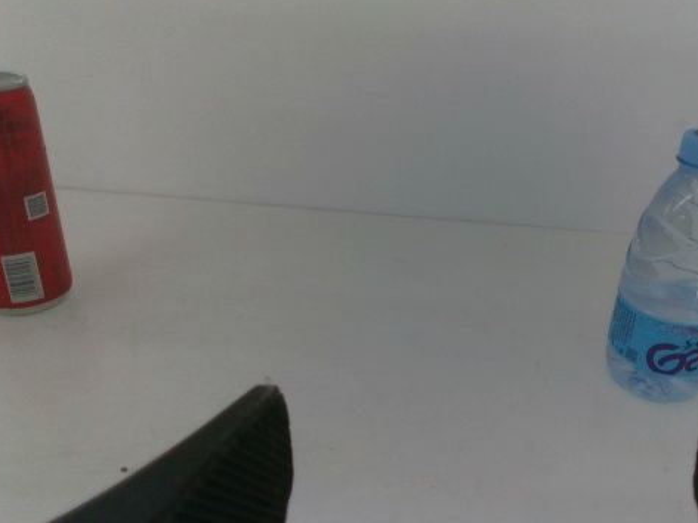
<question>By how much, and which way, is the red can @ (27, 259) off to the side of the gripper? Answer in centimetres.</question>
<answer>29 cm to the left</answer>
<question>Estimate the left/right move needed to align the gripper with the bottle @ (678, 274). Answer in centimetres.</question>
<answer>12 cm to the right</answer>
<question>If the hand keeps moving straight where it points, how far until the fingertips are level with the red can @ (27, 259)? Answer in centimetres.</question>
<answer>30 cm</answer>
<question>how far in front of the tool tip is the bottle @ (678, 274), along the approach
Answer in centimetres.</question>
<answer>25 cm</answer>
